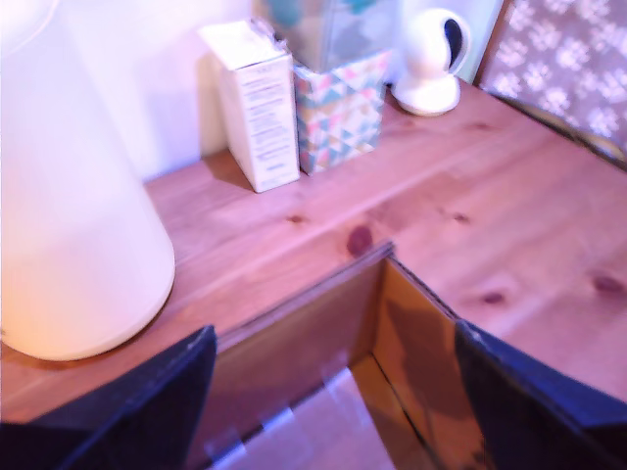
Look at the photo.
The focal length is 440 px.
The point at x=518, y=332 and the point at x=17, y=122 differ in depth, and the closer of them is the point at x=17, y=122.
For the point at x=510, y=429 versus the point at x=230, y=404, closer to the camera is the point at x=510, y=429.
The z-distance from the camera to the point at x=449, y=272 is 41.9 cm.
